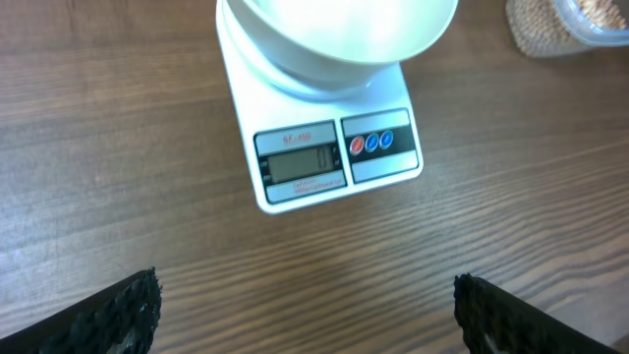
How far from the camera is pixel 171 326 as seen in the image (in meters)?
0.220

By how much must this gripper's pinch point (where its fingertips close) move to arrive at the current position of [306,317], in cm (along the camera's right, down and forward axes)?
(-0.6, 7.5, 15.4)

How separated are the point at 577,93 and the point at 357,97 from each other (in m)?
0.315

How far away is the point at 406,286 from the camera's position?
279 mm

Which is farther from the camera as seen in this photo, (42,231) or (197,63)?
(197,63)

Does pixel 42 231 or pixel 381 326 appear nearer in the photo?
pixel 42 231

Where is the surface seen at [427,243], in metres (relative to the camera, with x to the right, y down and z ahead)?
(0.102, 0.060, 0.292)

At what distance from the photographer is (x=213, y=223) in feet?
0.786

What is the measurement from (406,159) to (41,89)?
28.1 centimetres

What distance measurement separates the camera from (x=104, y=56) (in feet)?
0.775

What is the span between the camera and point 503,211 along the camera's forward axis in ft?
1.064

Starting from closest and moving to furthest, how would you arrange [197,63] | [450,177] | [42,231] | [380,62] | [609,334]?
[380,62], [42,231], [197,63], [450,177], [609,334]

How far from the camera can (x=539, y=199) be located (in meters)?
0.342

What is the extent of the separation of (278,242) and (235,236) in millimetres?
34

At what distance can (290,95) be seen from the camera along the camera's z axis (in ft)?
0.816

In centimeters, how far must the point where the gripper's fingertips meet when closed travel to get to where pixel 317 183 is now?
16.0

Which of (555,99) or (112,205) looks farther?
(555,99)

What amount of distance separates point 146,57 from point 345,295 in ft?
0.805

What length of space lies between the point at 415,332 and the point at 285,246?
5.41 inches

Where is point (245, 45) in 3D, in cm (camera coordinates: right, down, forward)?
(-5.1, -9.5, 23.0)

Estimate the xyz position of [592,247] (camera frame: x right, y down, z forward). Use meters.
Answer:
(0.311, 0.078, 0.354)

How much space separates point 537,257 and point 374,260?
188 millimetres

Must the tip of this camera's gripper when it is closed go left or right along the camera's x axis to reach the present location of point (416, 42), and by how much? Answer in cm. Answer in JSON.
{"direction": "right", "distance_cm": 6.9}

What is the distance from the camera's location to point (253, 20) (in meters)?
0.174

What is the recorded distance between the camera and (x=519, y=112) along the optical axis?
354 mm

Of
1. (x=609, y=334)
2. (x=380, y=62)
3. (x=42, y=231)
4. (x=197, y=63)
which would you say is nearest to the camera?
(x=380, y=62)

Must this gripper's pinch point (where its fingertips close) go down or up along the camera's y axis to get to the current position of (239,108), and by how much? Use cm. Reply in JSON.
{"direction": "up", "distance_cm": 8.5}
